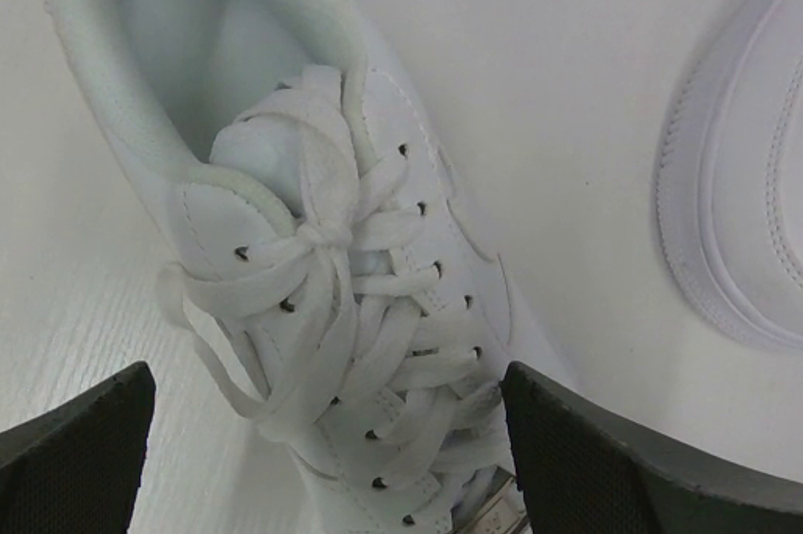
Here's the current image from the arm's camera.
depth of the white shoe at pixel (747, 172)
(A) 20.1 centimetres
(B) 35.6 centimetres
A
To get my fingers lined up with the white shoe at pixel (747, 172), which way and how far do I move sideways?
(A) 14.1 centimetres to the left
(B) 14.1 centimetres to the right
B
teleop check: sideways distance from claw to the white sneaker at pixel (338, 258)?
0.3 centimetres to the right
